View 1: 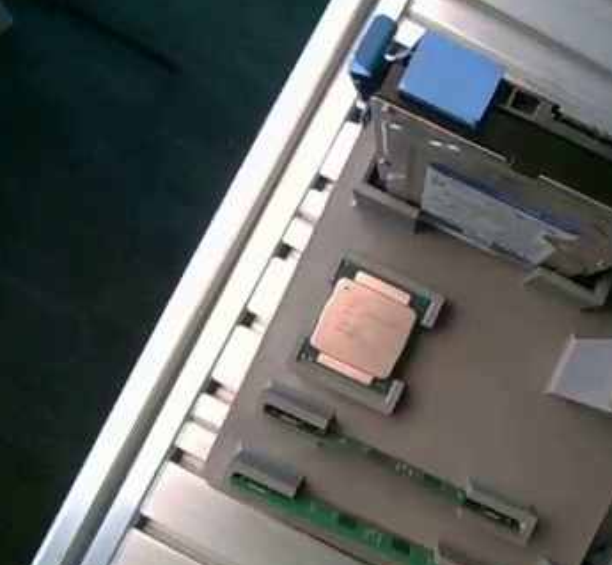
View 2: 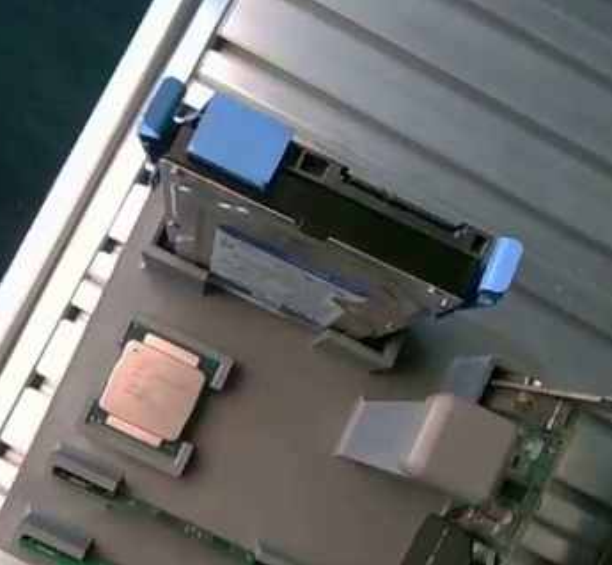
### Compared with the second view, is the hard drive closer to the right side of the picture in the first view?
Yes.

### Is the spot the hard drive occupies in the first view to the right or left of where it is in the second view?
Right.

